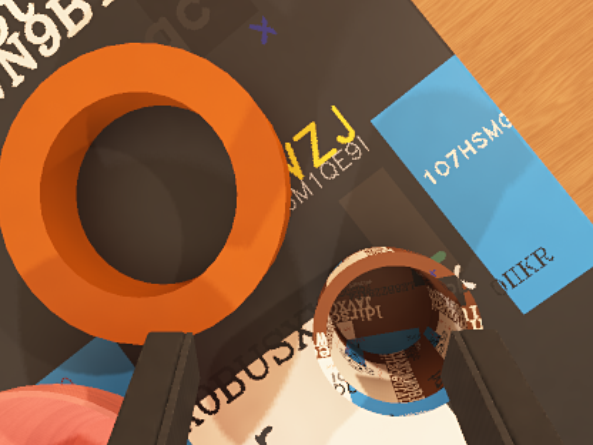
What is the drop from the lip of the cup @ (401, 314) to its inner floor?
0.035 m
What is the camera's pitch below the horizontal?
85 deg
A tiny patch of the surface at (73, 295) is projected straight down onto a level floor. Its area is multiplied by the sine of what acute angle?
90 deg
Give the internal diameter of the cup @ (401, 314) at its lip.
0.044 m
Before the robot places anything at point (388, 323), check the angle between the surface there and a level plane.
0 deg
